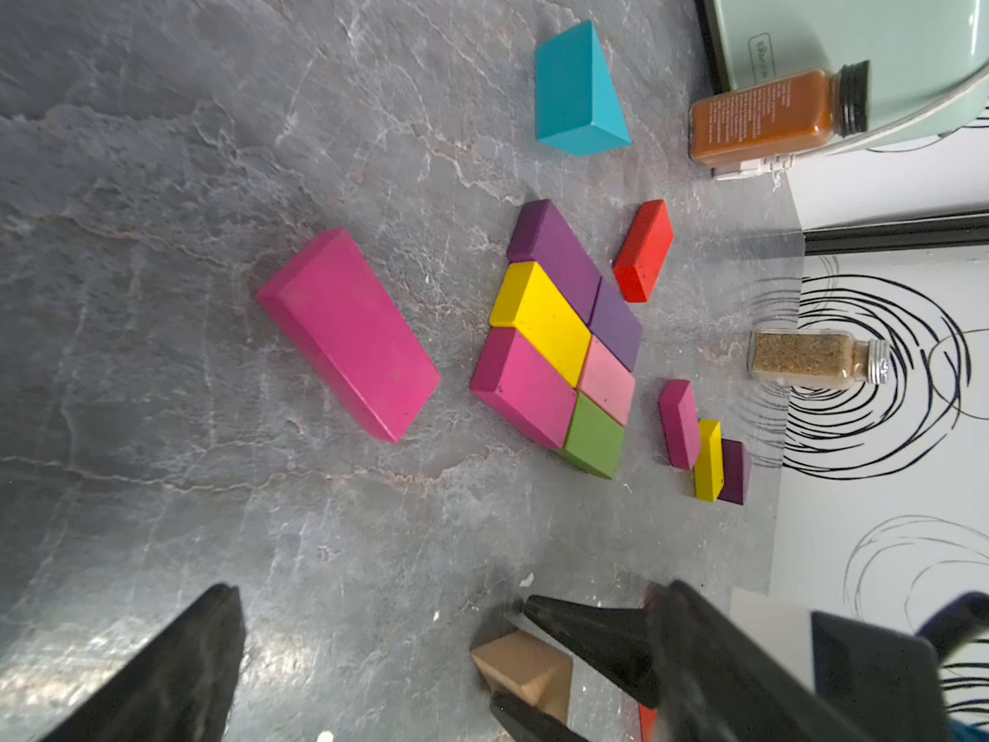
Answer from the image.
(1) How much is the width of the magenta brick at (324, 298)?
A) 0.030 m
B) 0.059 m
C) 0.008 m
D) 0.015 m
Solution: A
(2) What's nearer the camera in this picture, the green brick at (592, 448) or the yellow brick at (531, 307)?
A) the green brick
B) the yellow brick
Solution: B
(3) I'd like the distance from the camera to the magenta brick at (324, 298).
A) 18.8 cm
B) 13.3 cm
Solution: B
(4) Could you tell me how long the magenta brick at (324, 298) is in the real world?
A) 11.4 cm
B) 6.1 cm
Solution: B
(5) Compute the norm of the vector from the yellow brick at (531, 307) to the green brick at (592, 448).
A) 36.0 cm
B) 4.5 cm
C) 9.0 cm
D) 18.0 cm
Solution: C
